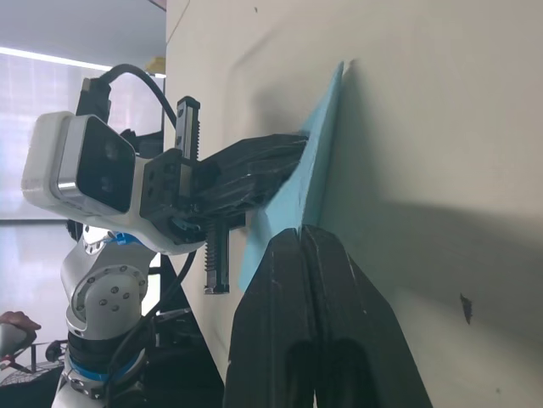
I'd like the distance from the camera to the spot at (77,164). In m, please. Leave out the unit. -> 0.144
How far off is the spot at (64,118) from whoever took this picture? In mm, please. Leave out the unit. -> 150
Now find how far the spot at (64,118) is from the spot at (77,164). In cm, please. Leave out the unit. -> 2.5
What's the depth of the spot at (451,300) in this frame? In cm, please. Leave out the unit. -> 9.7
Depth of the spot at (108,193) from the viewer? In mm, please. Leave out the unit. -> 162
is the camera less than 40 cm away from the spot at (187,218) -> yes
